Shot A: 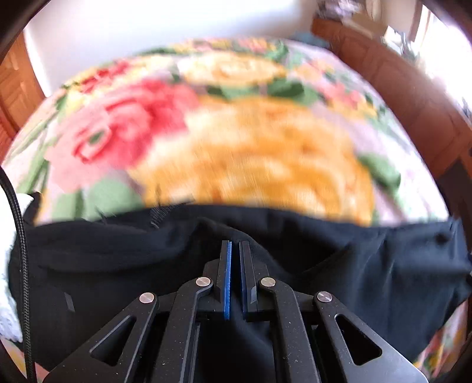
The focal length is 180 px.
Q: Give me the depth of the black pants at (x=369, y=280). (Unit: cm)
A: Its depth is about 15.6 cm.
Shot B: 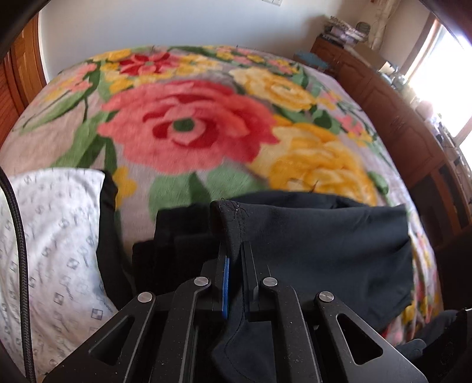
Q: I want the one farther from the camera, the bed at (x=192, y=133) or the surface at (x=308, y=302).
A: I think the bed at (x=192, y=133).
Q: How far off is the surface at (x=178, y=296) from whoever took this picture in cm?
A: 6.8 cm.
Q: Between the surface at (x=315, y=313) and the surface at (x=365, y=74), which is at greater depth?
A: The surface at (x=365, y=74) sits farther back.
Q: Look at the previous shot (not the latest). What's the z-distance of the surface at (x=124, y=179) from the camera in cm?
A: Around 21.6 cm.
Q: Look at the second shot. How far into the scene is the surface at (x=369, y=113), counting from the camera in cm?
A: Approximately 93.8 cm.
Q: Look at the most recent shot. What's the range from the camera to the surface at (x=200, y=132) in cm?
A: 30.2 cm or so.
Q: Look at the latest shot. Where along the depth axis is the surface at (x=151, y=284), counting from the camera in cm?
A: Maybe 15.6 cm.
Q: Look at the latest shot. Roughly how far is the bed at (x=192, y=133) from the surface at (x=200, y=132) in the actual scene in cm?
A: approx 1.4 cm
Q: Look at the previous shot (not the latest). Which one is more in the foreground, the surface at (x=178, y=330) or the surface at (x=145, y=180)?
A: The surface at (x=178, y=330) is closer.
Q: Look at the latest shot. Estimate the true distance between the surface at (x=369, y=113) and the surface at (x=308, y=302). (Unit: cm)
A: Just about 142.9 cm.
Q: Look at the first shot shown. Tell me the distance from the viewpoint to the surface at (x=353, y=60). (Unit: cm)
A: Roughly 77.8 cm from the viewpoint.
